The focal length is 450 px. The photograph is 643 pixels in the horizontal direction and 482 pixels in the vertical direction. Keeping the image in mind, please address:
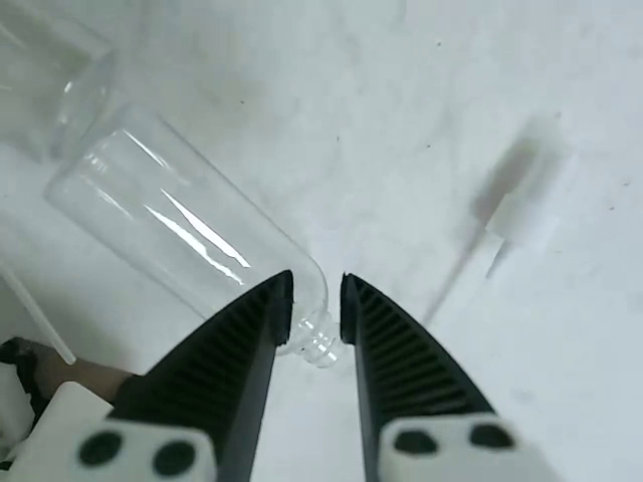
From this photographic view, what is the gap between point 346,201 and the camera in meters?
0.188

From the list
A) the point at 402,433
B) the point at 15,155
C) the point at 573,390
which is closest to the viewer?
the point at 402,433

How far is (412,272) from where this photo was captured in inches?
7.89

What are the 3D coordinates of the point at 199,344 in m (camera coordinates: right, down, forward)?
(-0.030, 0.023, 0.102)

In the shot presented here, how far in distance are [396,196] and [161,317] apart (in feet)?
0.369

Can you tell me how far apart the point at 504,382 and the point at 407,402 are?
0.158 meters

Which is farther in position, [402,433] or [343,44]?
[343,44]

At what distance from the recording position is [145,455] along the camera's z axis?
70 mm

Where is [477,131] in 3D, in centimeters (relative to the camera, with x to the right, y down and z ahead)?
(5.9, -4.5, 18.6)

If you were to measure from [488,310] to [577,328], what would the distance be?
1.86 inches

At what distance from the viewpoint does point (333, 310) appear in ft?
0.658

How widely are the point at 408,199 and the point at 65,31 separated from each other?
14.0 centimetres

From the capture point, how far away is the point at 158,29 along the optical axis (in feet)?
0.529

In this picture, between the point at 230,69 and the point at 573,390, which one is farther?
the point at 573,390

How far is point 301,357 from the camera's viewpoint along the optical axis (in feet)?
0.698

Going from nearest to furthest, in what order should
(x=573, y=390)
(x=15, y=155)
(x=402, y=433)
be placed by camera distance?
(x=402, y=433)
(x=15, y=155)
(x=573, y=390)

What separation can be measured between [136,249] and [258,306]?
0.088 meters

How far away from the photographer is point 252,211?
184mm

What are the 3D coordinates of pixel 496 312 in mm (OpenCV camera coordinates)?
(76, 33, 211)

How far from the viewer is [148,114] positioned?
0.169 m

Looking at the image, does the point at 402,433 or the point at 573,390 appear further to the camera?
the point at 573,390

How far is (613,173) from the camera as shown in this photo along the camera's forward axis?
0.198m

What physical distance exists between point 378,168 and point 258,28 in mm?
69
